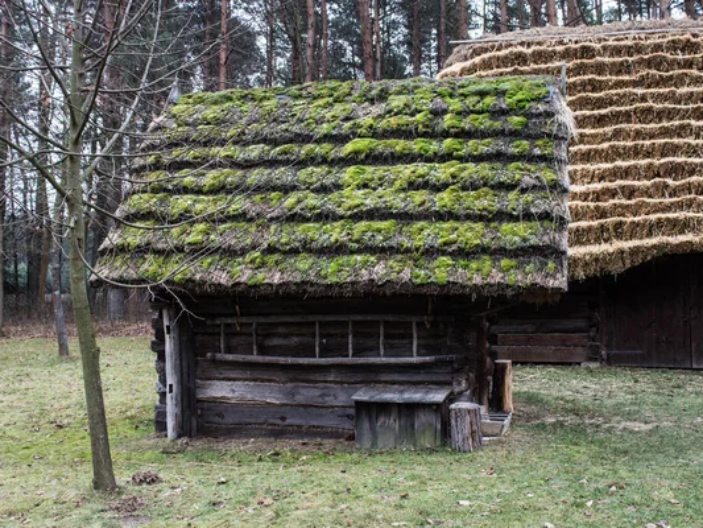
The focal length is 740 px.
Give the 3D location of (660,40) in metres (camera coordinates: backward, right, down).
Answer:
(-14.98, 6.22, -4.51)

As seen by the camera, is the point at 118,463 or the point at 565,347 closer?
the point at 118,463

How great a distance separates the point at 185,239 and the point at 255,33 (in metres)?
18.1

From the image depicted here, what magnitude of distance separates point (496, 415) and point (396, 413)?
1.99 metres

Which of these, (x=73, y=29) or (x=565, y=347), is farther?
(x=565, y=347)

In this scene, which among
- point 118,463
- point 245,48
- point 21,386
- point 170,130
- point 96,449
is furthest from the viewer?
point 245,48

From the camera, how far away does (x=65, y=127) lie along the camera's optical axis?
302 inches

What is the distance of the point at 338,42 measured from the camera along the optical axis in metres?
30.1

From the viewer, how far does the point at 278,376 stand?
8.86 meters

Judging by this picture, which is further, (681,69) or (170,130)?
(681,69)

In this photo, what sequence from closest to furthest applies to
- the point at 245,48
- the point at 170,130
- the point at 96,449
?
1. the point at 96,449
2. the point at 170,130
3. the point at 245,48

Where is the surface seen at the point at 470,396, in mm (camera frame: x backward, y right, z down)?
(-8687, 1393, 1557)

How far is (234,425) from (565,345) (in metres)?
8.17

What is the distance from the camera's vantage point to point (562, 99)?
32.7 feet

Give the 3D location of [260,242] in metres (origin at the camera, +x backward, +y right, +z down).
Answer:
(-8.51, -1.05, -0.25)

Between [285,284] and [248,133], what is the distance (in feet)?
9.21

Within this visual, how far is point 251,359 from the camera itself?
8782 mm

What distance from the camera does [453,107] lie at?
9.64m

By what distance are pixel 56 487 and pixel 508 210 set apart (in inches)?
213

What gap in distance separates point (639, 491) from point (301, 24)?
70.1ft

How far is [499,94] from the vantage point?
9.79 meters

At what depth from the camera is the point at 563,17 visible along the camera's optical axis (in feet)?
93.6

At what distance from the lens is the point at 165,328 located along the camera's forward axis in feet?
28.6
